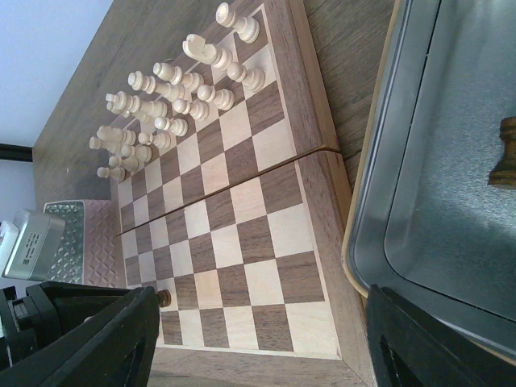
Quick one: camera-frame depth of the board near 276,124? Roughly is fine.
Around 214 mm
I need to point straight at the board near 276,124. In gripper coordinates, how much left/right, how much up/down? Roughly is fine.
Right by 10 mm; up by 23 mm
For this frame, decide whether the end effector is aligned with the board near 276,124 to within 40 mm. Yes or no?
Yes
